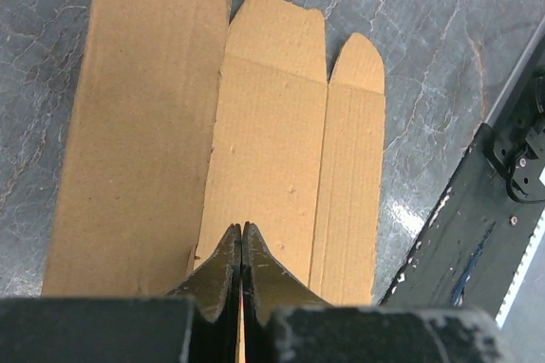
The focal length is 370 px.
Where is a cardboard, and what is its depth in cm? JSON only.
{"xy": [130, 198], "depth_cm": 12.8}
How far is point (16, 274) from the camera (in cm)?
19.4
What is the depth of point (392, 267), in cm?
29.3
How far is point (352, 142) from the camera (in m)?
0.277
